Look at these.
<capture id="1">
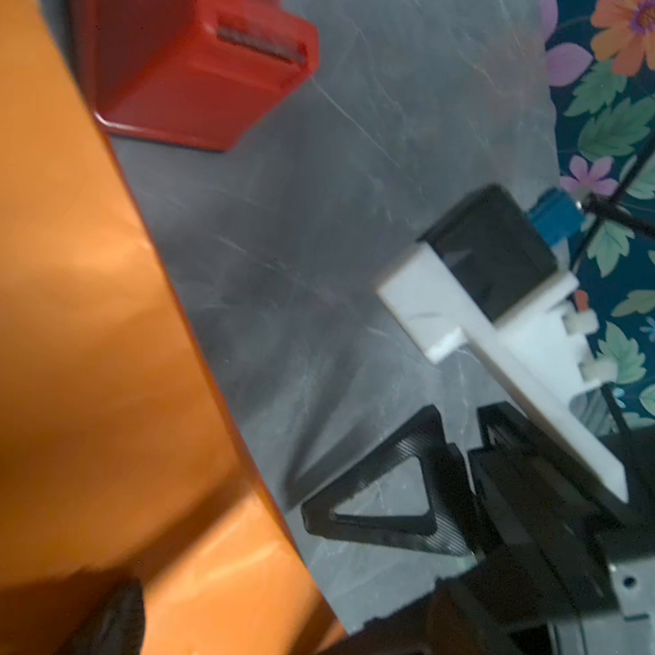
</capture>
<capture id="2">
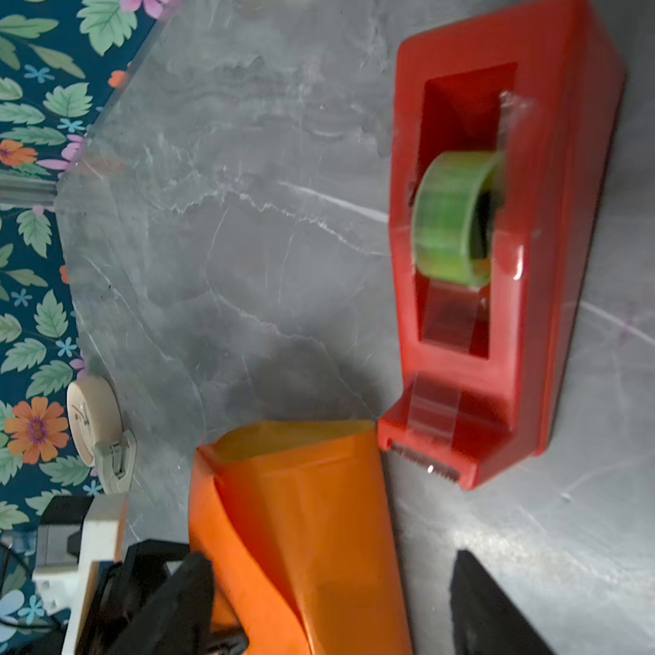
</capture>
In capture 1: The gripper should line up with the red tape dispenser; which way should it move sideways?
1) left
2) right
1)

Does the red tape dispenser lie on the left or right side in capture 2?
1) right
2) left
1)

